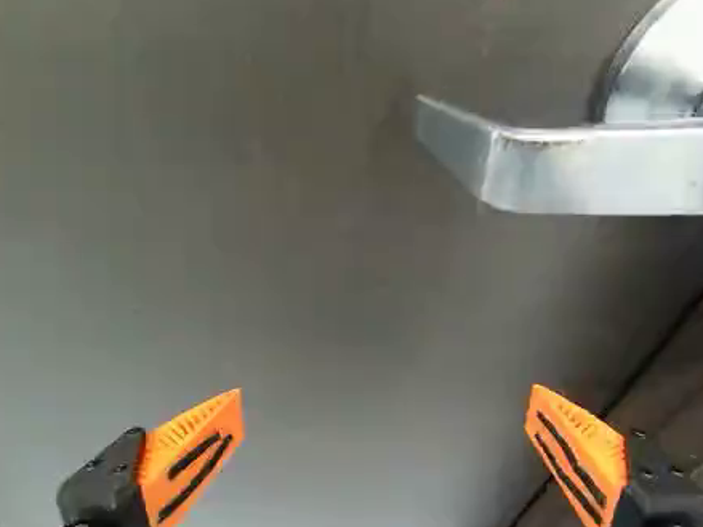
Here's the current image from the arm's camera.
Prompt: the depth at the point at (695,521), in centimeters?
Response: 9.4 centimeters

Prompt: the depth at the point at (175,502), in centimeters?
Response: 13.0 centimeters

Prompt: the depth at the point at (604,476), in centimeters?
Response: 10.8 centimeters

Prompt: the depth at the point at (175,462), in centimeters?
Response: 13.0 centimeters

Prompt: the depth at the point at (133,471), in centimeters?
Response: 11.4 centimeters

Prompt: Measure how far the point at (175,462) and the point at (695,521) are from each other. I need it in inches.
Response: 6.5 inches

